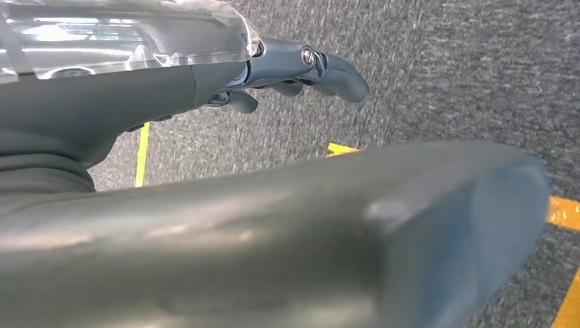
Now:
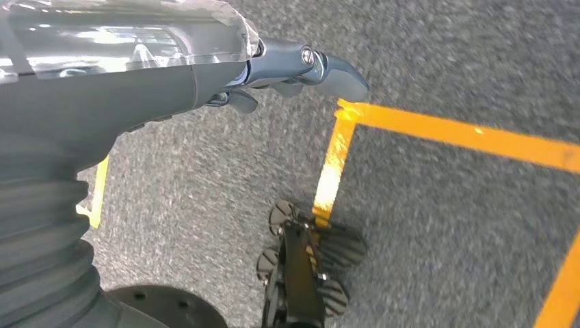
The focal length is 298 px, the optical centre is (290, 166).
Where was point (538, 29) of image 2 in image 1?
out of view
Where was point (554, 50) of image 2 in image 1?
out of view
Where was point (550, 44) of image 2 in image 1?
out of view
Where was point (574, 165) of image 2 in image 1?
out of view
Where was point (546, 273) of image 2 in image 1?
out of view
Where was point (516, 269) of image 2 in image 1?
out of view
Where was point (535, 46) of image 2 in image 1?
out of view
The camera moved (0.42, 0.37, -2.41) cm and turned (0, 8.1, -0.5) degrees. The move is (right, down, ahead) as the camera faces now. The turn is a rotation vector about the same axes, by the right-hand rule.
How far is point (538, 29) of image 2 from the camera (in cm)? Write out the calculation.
Same point in image 1: out of view, so can't triangulate
Depth ≈ 29.5 cm
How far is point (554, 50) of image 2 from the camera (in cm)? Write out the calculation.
Same point in image 1: out of view, so can't triangulate
Depth ≈ 29.2 cm
